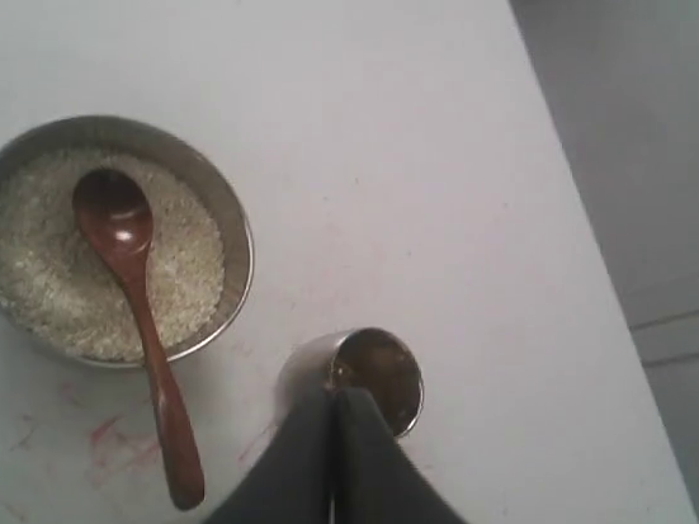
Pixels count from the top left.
### How long is a straight line from the fingertips to the cup @ column 381, row 368, in centimeters? Tell me briefly.
Approximately 28.9 centimeters.

### Relative to where the hand is now, is the rice @ column 45, row 272 left or right? Answer in a sentence.
I'd say left.

### Forward gap along the approach axis between gripper tips and the rice @ column 45, row 272, in centimeters? Answer in a sentence.
It's 19.9 centimeters.

